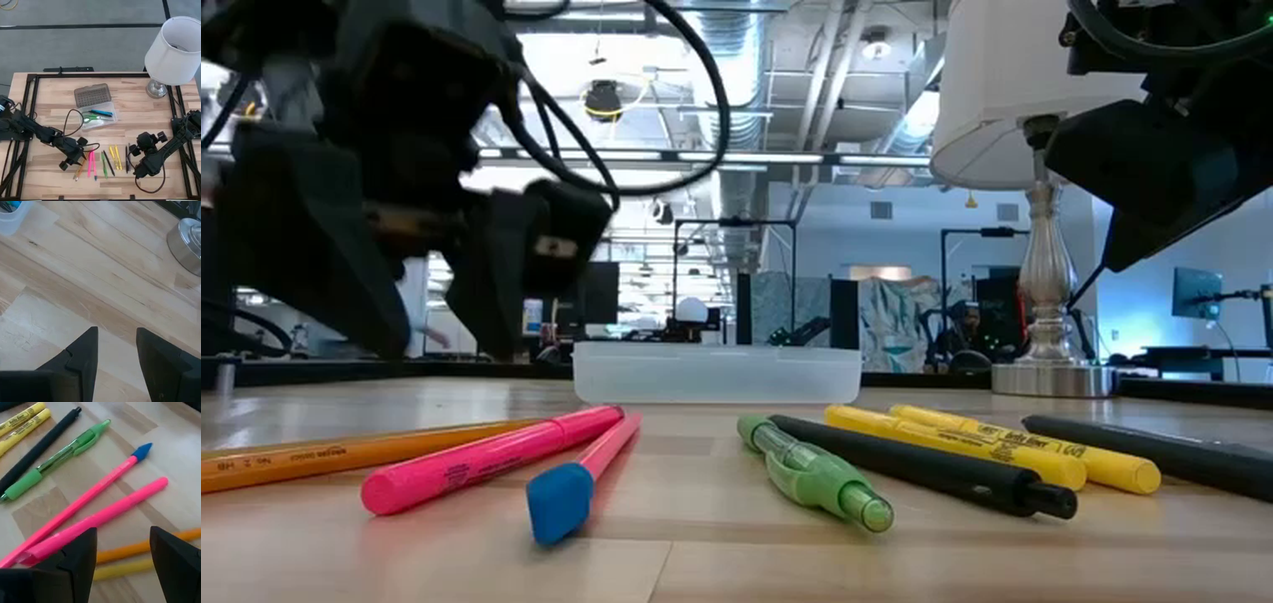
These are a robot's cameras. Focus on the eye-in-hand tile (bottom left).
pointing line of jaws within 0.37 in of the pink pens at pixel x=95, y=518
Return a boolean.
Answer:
False
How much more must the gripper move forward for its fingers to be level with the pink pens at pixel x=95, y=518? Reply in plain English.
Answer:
The approach depth from the fingertips to the pink pens at pixel x=95, y=518 is about 3.4 cm.
